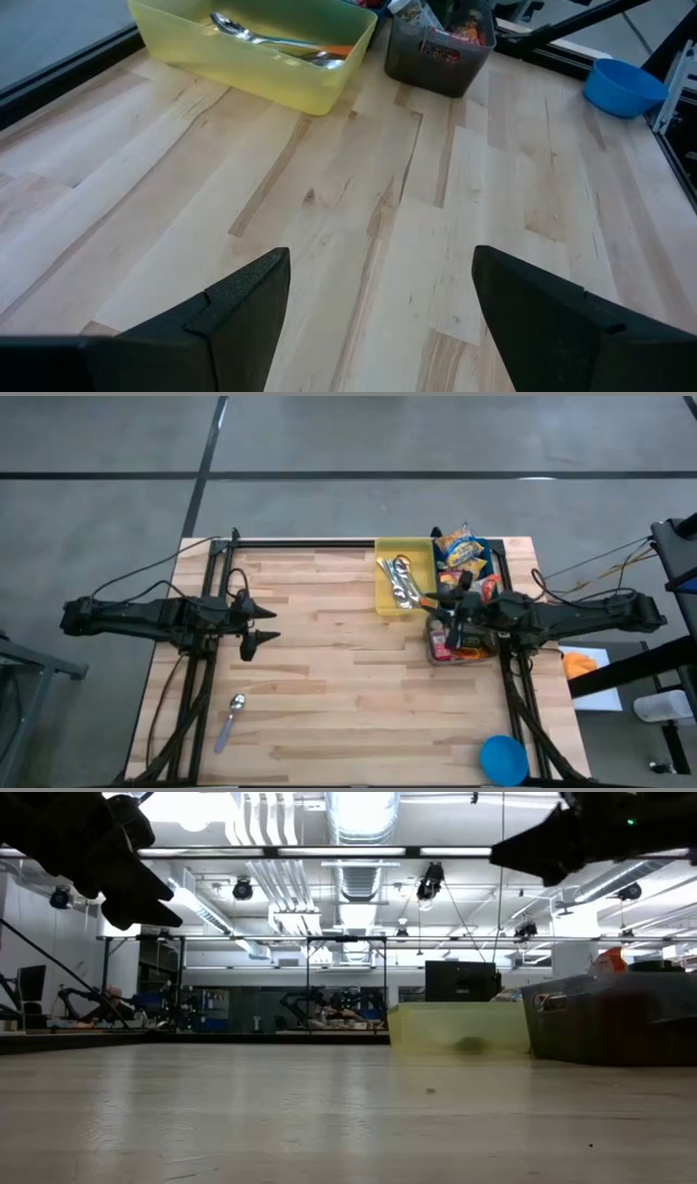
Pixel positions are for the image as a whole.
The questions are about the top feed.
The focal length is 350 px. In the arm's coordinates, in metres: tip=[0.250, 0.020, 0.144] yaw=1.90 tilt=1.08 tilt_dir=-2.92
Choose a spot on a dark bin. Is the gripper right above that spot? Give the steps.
Dark bin: pixel (437, 60)
Going straight down, the gripper lands at: (321, 389)
Error right in the picture ~ 0.129 m
Error up in the picture ~ 0.389 m
Picture right, in the arm's axes = (cos(yaw), sin(yaw)) = (cos(1.90), sin(1.90)) = (-0.323, 0.946)
Picture up, in the arm's axes = (-sin(yaw), cos(yaw)) = (-0.946, -0.323)
Move = error right * picture right + error up * picture up = 0.129 * (-0.323, 0.946) + 0.389 * (-0.946, -0.323) = (-0.410, -0.004) m
New position = tip + move = (0.250, 0.020) + (-0.410, -0.004) = (-0.160, 0.016) m
Length of the move = sqrt((-0.410)**2 + (-0.004)**2) = 0.410 m
Lined up (within 0.02 m)? 0.410 >= 0.02, so no
